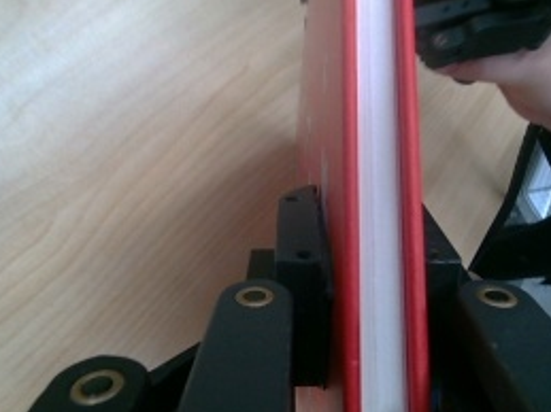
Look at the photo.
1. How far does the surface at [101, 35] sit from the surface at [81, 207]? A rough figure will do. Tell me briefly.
Roughly 97 millimetres in a straight line.
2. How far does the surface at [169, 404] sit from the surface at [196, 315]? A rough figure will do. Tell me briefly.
Roughly 204 millimetres in a straight line.
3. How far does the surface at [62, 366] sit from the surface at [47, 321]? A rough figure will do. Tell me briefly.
Roughly 23 millimetres in a straight line.
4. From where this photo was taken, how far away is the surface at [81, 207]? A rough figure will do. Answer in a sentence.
I'd estimate 244 millimetres.
